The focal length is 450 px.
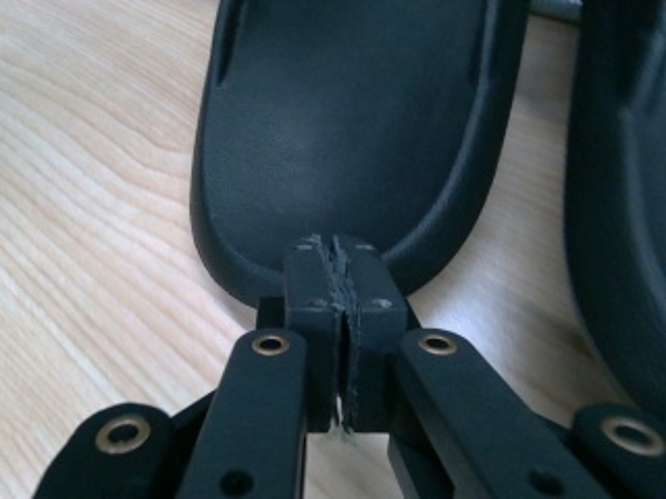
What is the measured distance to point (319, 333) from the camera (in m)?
0.078

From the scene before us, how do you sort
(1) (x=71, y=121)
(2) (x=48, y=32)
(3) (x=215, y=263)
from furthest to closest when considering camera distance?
(2) (x=48, y=32) → (1) (x=71, y=121) → (3) (x=215, y=263)

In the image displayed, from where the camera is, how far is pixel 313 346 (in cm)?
7.8

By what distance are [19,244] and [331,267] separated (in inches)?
5.45

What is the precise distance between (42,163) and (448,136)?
165 millimetres

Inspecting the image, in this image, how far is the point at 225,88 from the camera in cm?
15.6

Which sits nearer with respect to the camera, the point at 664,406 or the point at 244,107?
the point at 664,406

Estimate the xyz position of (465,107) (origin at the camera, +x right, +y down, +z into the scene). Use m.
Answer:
(0.032, -0.035, 0.114)

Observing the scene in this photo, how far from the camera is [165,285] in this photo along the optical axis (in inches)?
5.72

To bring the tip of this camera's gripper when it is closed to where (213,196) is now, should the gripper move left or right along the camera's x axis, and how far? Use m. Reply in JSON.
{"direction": "left", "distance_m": 0.032}

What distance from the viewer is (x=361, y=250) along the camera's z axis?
0.093 m

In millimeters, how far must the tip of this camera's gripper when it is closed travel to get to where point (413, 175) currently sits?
32

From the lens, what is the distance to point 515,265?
0.133m

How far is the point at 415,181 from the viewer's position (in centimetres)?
11.1

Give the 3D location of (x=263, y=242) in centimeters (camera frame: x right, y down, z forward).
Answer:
(-1.8, -0.2, 11.2)

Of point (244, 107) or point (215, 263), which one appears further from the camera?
point (244, 107)

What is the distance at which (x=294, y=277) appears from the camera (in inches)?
3.35

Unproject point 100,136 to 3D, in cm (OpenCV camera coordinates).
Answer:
(-9.8, -4.8, 18.1)

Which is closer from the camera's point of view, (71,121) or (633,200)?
(633,200)

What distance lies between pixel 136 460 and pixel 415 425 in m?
0.040

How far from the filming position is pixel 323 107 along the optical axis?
0.453ft

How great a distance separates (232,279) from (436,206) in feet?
0.167

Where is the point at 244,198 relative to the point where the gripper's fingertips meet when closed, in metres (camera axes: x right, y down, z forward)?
(-0.023, -0.021, 0.011)

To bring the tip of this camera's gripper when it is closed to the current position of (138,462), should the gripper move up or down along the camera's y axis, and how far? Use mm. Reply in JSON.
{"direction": "down", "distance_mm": 18}

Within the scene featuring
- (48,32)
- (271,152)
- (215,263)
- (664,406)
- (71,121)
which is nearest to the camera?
(664,406)

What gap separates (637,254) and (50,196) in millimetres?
188

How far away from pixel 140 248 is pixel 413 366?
0.118 m
